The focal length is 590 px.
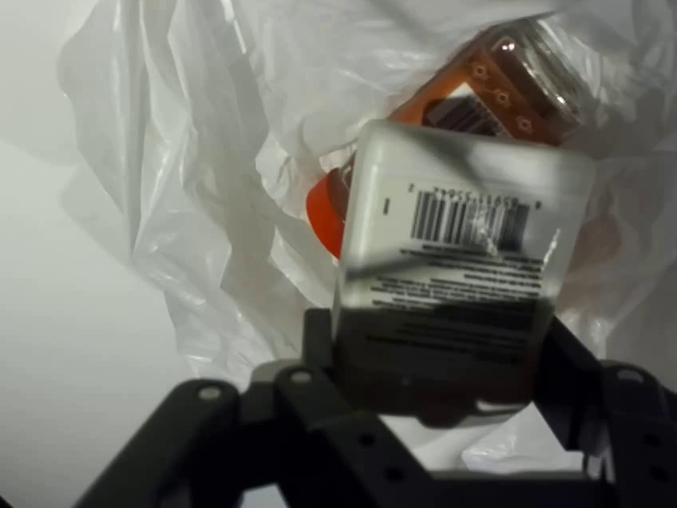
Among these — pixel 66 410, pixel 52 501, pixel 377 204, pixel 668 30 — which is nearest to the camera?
pixel 377 204

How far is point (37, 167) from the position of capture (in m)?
0.326

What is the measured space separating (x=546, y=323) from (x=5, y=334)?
1.334 feet

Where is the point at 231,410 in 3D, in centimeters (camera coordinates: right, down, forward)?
(-2.1, 3.0, 11.3)

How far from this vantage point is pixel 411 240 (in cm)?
13.4

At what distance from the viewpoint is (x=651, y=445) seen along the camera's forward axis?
0.313 feet

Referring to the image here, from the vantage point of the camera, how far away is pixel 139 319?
373mm

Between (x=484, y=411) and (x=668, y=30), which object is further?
(x=668, y=30)

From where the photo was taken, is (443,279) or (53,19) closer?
(443,279)

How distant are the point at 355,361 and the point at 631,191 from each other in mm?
149

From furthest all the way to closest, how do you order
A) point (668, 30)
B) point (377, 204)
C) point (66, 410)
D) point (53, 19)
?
1. point (66, 410)
2. point (53, 19)
3. point (668, 30)
4. point (377, 204)

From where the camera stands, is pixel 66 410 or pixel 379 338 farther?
pixel 66 410

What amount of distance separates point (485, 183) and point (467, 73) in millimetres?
69

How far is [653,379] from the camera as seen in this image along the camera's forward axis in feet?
0.410

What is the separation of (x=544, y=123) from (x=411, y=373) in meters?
0.096

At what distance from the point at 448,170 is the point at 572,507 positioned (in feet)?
0.232

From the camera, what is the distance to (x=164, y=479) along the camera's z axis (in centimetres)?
9.1

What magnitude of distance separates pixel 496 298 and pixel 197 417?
7.3 cm

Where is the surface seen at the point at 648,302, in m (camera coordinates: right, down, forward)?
(0.129, 0.020, 0.247)

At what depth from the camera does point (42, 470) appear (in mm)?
520

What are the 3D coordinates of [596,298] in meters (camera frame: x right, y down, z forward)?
(0.109, 0.019, 0.251)

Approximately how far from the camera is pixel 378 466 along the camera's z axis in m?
0.089

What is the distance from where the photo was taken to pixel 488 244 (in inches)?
5.30
